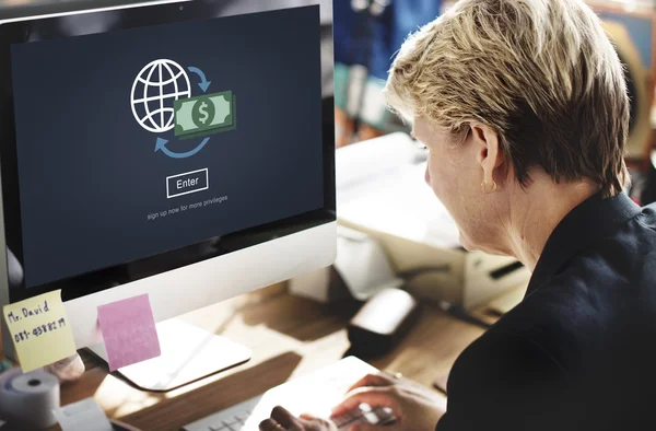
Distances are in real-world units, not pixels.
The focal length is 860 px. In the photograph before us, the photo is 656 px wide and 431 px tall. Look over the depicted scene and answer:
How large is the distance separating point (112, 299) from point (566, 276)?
61 cm

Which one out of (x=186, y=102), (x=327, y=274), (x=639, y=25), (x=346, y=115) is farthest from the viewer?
(x=346, y=115)

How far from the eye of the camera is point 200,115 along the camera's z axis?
1205 millimetres

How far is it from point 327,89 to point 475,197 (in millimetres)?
346

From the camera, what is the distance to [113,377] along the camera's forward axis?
4.32ft

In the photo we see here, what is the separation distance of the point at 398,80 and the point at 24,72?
472 mm

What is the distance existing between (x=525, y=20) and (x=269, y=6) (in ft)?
1.30

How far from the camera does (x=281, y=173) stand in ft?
4.37

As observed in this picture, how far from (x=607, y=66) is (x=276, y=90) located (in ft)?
1.60

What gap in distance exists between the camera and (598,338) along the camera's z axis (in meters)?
0.89

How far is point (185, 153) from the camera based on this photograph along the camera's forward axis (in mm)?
1209

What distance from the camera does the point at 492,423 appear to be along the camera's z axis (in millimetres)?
880

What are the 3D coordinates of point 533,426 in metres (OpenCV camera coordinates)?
(0.21, 0.21, 0.88)

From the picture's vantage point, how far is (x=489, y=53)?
1026 millimetres

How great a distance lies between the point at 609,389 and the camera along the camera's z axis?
897 millimetres

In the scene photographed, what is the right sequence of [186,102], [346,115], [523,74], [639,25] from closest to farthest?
1. [523,74]
2. [186,102]
3. [639,25]
4. [346,115]

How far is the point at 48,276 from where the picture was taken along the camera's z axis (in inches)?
43.8

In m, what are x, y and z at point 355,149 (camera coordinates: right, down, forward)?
(0.06, -0.14, 1.84)

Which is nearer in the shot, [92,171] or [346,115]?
[92,171]

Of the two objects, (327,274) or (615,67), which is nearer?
(615,67)

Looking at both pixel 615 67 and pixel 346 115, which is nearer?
pixel 615 67

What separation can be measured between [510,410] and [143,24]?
2.17 ft

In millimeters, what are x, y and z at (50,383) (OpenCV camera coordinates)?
(-387, 234, 1201)
